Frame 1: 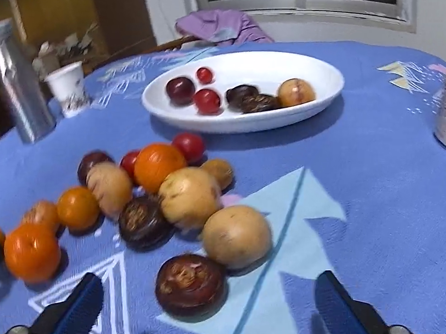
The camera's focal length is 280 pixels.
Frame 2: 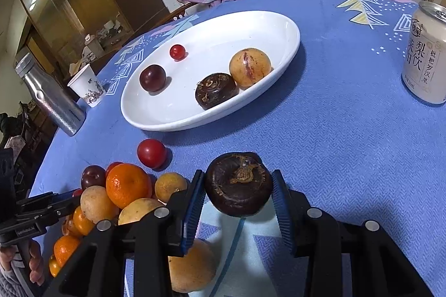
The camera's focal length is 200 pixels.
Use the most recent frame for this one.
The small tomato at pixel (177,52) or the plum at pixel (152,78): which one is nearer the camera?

plum

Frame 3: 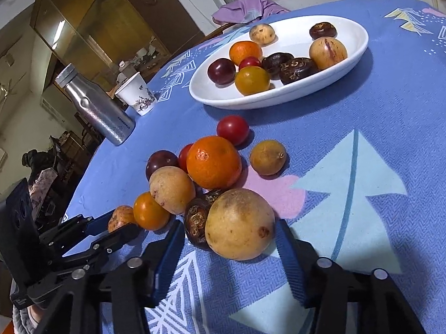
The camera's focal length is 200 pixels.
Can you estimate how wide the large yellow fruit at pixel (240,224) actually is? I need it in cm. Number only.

4.1

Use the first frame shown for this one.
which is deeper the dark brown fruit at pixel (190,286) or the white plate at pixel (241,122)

white plate

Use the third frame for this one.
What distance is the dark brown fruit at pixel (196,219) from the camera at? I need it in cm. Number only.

14.9

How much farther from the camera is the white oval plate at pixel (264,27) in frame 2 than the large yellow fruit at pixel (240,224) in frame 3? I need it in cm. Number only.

16.7

